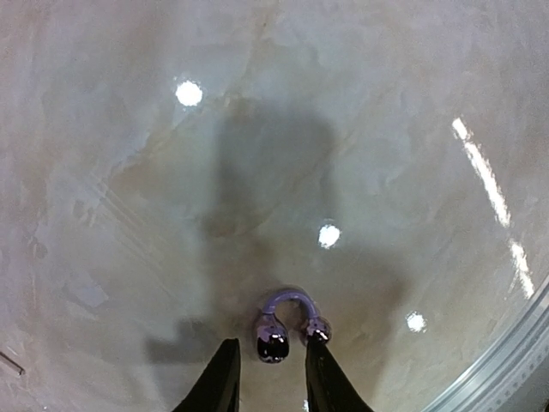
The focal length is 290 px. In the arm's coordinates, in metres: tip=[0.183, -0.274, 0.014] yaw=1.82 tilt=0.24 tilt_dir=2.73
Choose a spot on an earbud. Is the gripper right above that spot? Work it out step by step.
Earbud: pixel (273, 345)
Spot straight below the gripper: (272, 351)
Error right in the picture ≈ 0.000 m
Error up in the picture ≈ 0.002 m
Picture right, in the arm's axes = (cos(yaw), sin(yaw)) = (cos(1.82), sin(1.82)) = (-0.247, 0.969)
Picture up, in the arm's axes = (-sin(yaw), cos(yaw)) = (-0.969, -0.247)
Move = error right × picture right + error up × picture up = 0.000 × (-0.247, 0.969) + 0.002 × (-0.969, -0.247) = (-0.002, 0.000) m
New position = tip + move = (0.183, -0.274) + (-0.002, 0.000) = (0.181, -0.274) m
Distance to move = √((-0.002)² + 0.000²) = 0.002 m
Lined up (within 0.02 m)? 0.002 < 0.02, so yes
